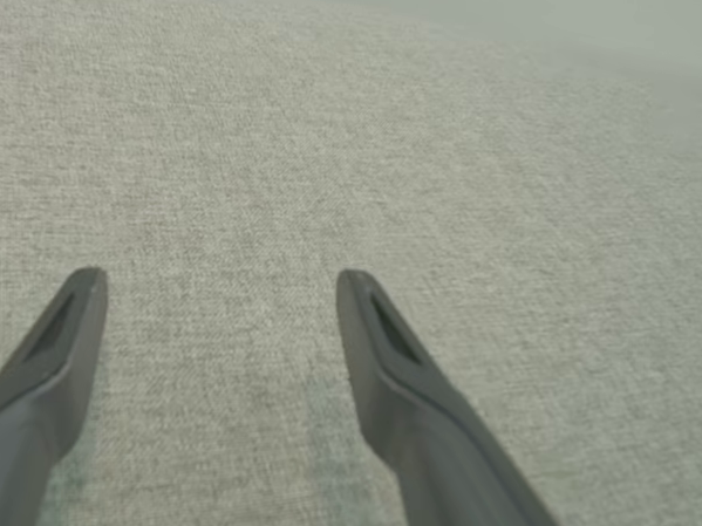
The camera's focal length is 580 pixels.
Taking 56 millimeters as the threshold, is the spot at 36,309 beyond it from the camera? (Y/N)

Y

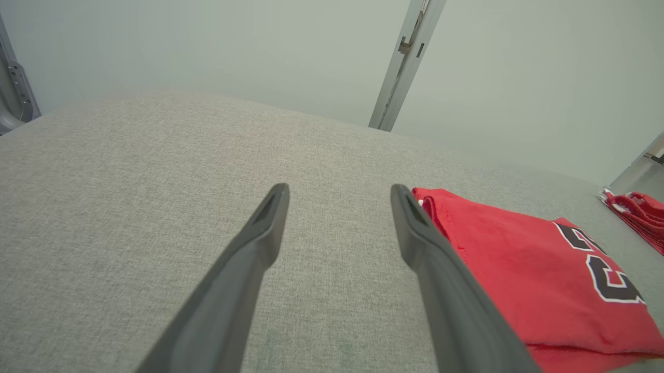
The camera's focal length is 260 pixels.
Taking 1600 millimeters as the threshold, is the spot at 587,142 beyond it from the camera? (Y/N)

N

